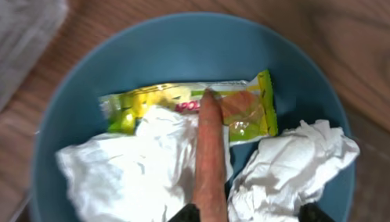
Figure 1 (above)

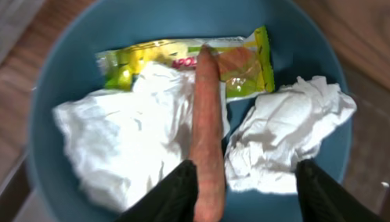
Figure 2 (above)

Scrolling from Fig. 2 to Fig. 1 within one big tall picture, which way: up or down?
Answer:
up
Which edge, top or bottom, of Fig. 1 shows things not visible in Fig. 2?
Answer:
top
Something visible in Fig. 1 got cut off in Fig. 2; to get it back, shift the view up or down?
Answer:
up
